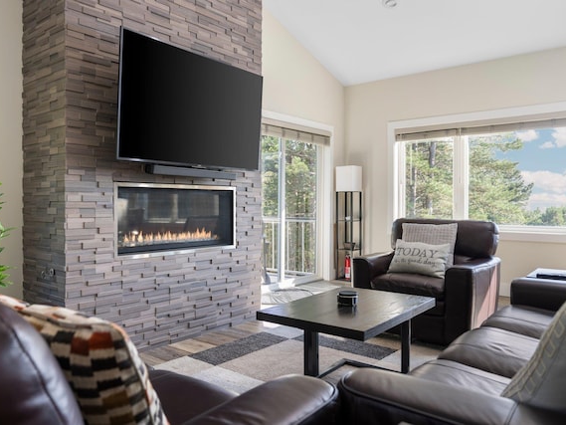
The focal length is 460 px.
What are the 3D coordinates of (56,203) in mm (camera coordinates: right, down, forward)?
(-1415, -56, 2863)

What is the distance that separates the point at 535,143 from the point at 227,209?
136 inches

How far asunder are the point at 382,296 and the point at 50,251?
2126 millimetres

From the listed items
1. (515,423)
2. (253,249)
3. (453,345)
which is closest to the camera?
(515,423)

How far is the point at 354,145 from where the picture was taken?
20.4 ft

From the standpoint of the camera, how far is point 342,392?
126 cm

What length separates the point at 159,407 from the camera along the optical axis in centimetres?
77

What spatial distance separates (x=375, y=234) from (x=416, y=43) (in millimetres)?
2336

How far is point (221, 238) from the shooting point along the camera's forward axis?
386cm

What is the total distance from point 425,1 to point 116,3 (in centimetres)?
282

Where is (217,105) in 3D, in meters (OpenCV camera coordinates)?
(-0.50, -0.82, 3.55)

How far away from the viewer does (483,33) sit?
468cm

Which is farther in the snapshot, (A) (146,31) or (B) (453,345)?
(A) (146,31)

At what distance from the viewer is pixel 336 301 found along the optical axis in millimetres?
2766

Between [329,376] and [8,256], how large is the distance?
7.40 ft

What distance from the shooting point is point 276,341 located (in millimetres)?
3449

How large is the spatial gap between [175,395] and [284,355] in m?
1.76

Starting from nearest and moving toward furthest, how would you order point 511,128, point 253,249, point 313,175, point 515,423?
point 515,423 → point 253,249 → point 511,128 → point 313,175

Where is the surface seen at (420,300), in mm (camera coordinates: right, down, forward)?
(823, 525, 2803)

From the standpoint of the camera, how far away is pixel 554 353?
109 centimetres

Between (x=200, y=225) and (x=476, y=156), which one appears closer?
(x=200, y=225)

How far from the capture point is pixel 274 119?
5011 millimetres

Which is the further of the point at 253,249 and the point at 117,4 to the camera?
the point at 253,249
